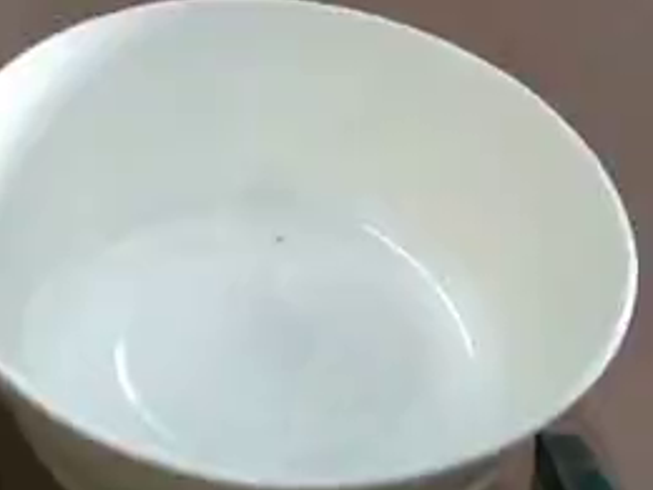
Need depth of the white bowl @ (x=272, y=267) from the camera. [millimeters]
Maybe 201 millimeters.
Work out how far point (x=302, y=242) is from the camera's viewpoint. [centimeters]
Depth: 20.5 centimeters.
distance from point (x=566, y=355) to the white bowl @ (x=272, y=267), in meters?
About 0.065 meters apart.
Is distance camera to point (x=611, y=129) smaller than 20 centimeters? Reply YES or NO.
NO.
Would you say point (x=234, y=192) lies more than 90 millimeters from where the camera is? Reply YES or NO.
YES.
